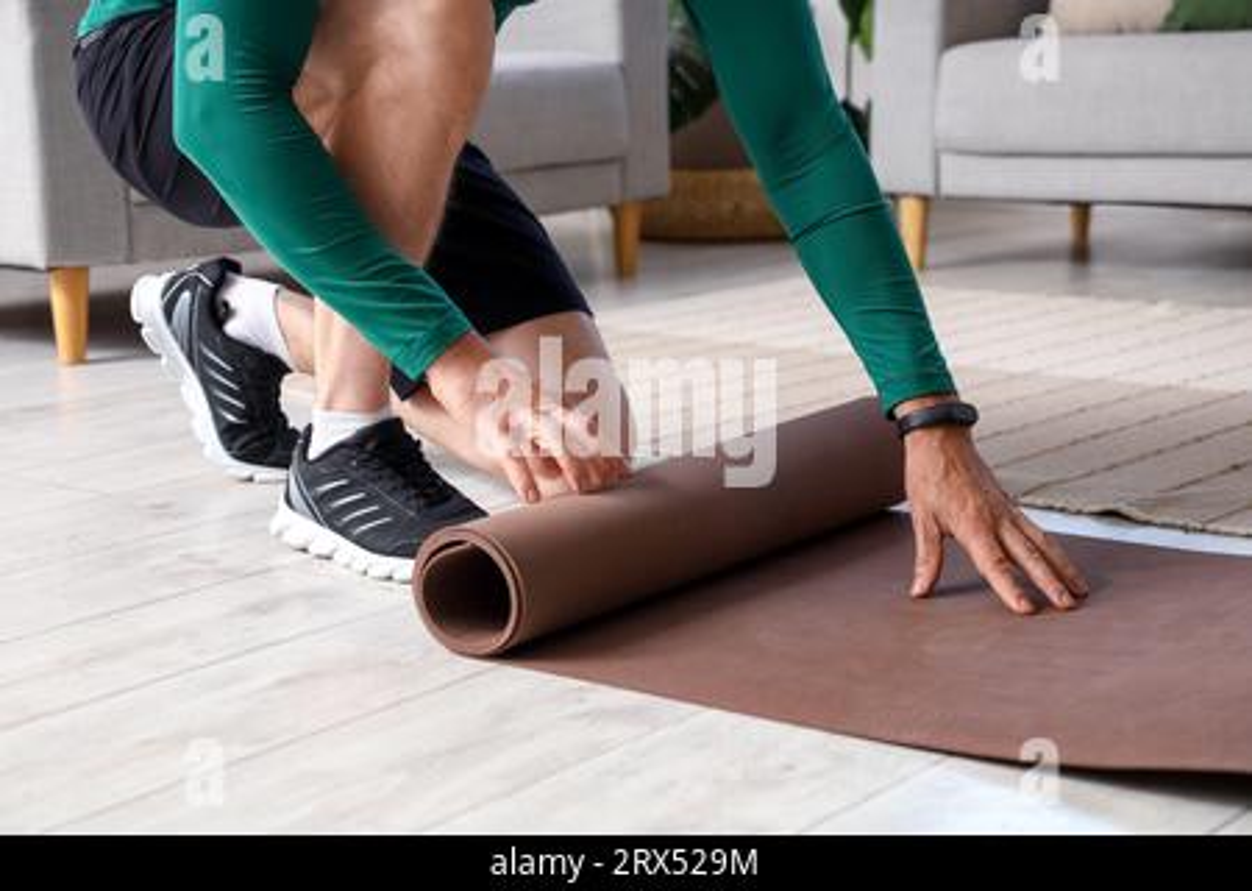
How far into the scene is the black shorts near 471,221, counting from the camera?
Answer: 3.32 m
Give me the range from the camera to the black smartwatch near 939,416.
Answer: 2.73 m
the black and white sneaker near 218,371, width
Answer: 0.10 m
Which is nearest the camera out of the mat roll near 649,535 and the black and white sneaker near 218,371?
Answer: The mat roll
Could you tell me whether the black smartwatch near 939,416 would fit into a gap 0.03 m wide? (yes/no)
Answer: Yes
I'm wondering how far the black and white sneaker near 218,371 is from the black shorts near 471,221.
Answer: 0.33 m
